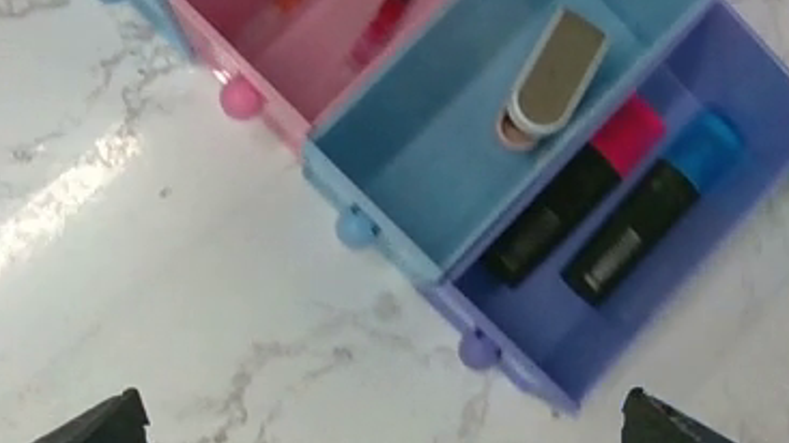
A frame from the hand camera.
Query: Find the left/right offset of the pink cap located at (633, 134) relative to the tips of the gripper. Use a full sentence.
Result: With respect to the gripper tips, the lateral displacement of the pink cap located at (633, 134) is 115 mm right.
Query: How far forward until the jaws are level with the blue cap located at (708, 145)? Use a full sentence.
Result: To be level with the blue cap located at (708, 145), the gripper must still advance 230 mm.
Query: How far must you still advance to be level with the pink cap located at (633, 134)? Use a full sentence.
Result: The pink cap located at (633, 134) lies ahead of the gripper tips, along the gripper axis, by 229 mm.
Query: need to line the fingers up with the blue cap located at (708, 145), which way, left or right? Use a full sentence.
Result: To line up with the blue cap located at (708, 145), the gripper must shift right.
